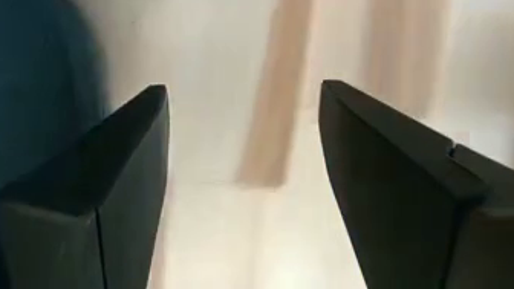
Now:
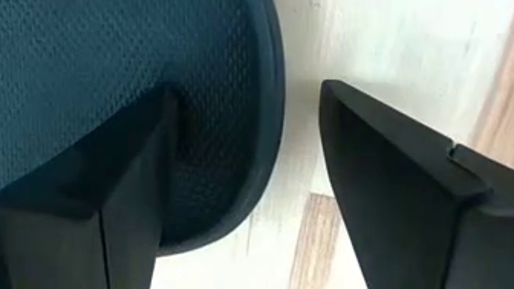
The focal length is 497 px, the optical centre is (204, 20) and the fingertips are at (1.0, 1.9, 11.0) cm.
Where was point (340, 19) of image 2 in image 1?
[158, 40]
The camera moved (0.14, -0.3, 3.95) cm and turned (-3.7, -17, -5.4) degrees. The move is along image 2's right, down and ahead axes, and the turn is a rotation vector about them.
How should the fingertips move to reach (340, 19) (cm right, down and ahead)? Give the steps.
Match in image 1: (158, 40)
Lens distortion: small
Without the rotation = (158, 40) rotated by (3.7, 17, 5.4) degrees = (307, 10)
Shift in x = 307 - 340 = -33 px
Pixels from centre = 307 - 204 = 103 px
Depth = (focal length * move right - pixels from centre * move ahead) / shift = (497 * 0.14 - 103 * 3.95) / (-33) = (69.58 - 406.85) / (-33) = -337.27 / (-33) = 10.2 cm
Right of the camera = (x - centre x) * depth / focal length = (340 - 204) * 10.2 / 497 = 2.8 cm
Down from the camera = (y - centre y) * depth / focal length = (19 - 20) * 10.2 / 497 = 0.0 cm
From the fingertips = (right, down, depth) - fingertips = (2.8, 0.0, 10.2) - (1.0, 1.9, 11.0) = (1.8, -1.9, -0.8) cm
Between the fingers? no
